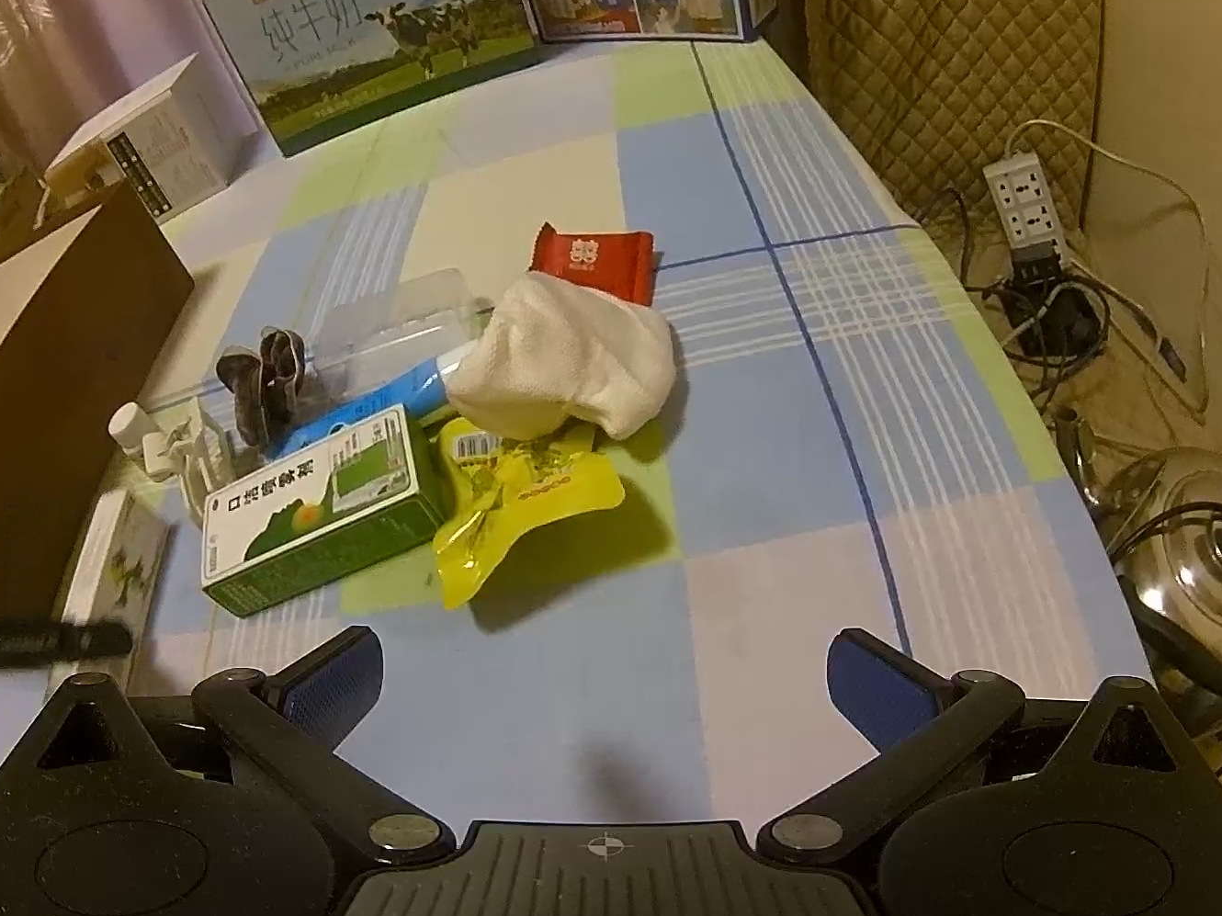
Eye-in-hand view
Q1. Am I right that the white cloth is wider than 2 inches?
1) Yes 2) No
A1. 1

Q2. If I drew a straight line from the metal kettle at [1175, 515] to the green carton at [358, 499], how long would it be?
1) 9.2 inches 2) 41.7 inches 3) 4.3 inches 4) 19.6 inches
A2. 4

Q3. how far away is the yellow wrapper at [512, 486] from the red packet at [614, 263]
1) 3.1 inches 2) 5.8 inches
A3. 2

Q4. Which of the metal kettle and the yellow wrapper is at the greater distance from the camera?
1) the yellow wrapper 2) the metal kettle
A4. 2

